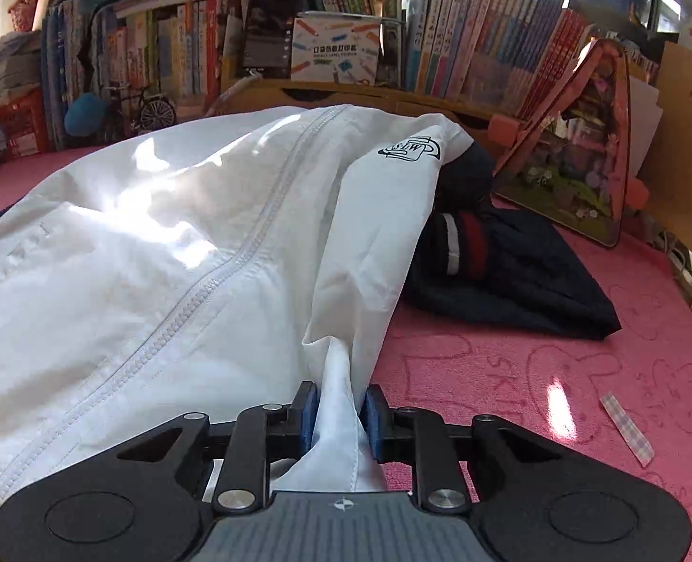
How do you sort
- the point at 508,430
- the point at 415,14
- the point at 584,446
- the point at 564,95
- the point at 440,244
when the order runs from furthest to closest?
the point at 415,14
the point at 564,95
the point at 440,244
the point at 584,446
the point at 508,430

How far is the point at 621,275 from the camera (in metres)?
0.314

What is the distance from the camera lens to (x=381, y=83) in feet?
1.440

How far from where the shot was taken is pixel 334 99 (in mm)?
450

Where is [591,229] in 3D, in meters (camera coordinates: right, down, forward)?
(0.295, -0.068, 0.357)

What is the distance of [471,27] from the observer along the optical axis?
388 mm

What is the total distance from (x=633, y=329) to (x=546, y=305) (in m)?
0.123

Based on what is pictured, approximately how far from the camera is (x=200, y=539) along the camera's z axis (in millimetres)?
42

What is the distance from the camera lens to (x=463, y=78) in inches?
17.11

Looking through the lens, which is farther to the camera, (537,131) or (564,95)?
(537,131)

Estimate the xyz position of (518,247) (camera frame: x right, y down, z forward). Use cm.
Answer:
(13.0, -2.7, 24.8)

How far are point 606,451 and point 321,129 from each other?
267 mm

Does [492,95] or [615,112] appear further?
[492,95]

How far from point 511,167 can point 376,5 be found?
31.7cm

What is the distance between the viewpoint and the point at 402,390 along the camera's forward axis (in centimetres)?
18.4

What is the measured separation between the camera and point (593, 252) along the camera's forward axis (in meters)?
0.342

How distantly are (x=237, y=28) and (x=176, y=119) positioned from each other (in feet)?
0.566

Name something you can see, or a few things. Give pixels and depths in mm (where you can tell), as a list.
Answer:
- navy garment (517, 275): 236 mm
- white jacket (153, 247)
